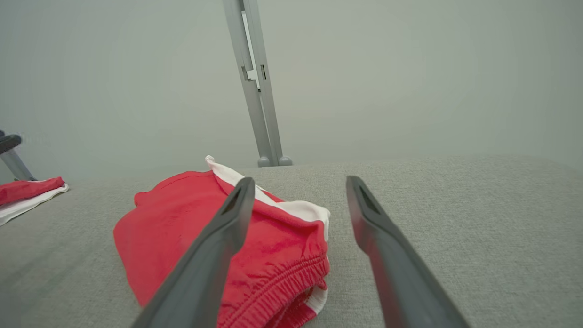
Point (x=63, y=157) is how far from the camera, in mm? 832mm
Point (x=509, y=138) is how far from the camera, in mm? 579mm
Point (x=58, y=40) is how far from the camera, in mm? 627mm
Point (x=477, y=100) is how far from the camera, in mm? 549mm
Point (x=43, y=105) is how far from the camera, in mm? 734mm
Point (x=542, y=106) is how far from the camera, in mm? 533mm
